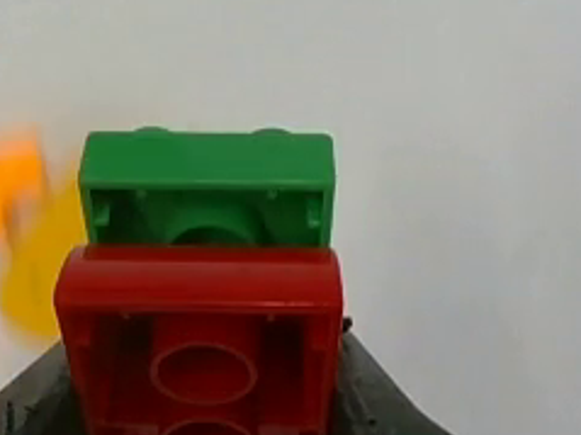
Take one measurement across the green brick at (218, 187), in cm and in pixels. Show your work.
Actual size ≈ 3.1 cm
Endpoints: (81, 185), (333, 189)
Size in pixels = √((333 − 81)² + (189 − 185)²) = 252 px
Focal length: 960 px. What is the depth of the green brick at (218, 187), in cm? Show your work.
Depth = focal length × actual size / size in pixels = 960 × 3.1 / 252 = 11.8 cm
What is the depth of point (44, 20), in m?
0.307
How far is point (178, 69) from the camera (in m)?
0.315
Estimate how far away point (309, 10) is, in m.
0.313
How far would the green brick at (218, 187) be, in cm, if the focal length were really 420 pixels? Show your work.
Depth = focal length × actual size / size in pixels = 420 × 3.1 / 252 = 5.2 cm
